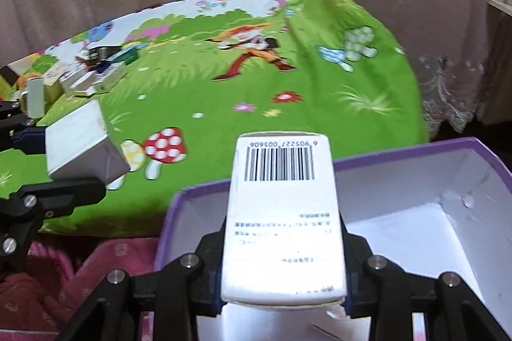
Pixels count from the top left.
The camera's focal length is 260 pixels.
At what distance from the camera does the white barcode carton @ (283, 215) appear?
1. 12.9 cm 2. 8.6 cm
2.
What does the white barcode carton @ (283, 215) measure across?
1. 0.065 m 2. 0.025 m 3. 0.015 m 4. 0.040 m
4.
